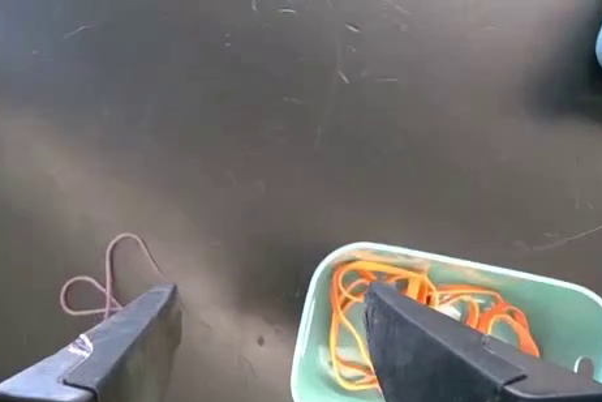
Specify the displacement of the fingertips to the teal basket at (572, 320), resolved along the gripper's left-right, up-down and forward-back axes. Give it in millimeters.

170 right, 67 down and 101 forward

